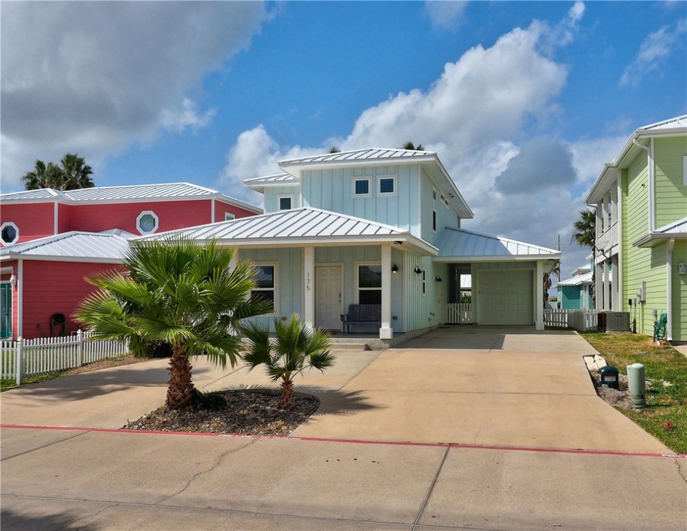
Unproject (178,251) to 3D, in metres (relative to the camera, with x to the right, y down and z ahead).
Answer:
(-2.55, -0.22, 9.09)

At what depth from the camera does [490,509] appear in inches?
206

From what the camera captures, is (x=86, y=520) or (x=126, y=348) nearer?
(x=86, y=520)

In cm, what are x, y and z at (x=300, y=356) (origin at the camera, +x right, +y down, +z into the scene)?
(-67, 142, 918)

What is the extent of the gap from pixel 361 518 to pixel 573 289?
4550cm

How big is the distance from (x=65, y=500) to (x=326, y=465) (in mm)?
2658

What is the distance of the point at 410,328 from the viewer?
18.4 meters

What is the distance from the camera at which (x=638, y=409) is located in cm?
883

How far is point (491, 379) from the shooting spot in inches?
430

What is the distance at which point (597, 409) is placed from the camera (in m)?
8.73

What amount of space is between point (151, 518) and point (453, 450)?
3510 mm

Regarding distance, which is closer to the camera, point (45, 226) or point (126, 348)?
point (126, 348)

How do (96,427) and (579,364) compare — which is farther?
(579,364)

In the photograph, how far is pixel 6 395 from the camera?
11.1m

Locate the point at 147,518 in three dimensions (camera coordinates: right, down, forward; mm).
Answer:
(-1737, 2242, 5215)

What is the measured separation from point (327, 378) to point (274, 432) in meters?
3.39

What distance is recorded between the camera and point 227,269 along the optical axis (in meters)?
9.50

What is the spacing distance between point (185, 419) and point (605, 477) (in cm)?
575

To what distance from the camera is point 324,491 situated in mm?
5777

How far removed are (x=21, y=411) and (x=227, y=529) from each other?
21.6 ft

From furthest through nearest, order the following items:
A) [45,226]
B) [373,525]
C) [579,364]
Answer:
[45,226]
[579,364]
[373,525]

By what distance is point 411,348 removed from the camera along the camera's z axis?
15.2m

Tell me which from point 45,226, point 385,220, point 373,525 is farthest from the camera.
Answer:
point 45,226
